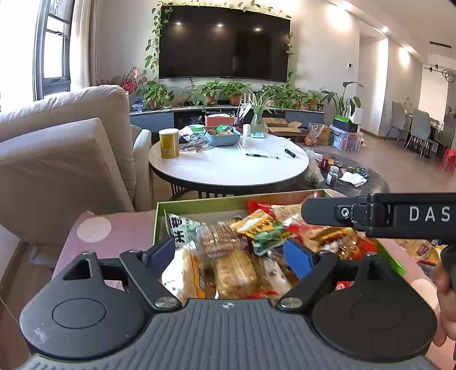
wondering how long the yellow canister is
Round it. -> approximately 13 centimeters
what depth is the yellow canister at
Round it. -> approximately 83 centimeters
